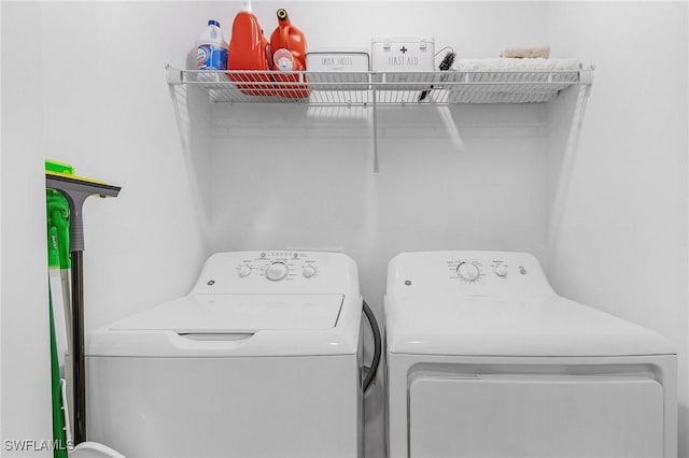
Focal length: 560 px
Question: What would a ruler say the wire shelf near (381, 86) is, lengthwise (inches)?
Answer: 50 inches

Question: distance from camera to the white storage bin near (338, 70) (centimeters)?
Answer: 162 centimeters

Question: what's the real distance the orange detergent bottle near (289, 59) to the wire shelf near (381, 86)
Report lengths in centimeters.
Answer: 29 centimeters

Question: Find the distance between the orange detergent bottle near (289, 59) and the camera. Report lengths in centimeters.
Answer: 160 centimeters

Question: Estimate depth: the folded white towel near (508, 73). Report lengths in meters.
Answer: 1.59 meters

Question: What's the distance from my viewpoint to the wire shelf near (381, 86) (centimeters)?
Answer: 168 centimeters

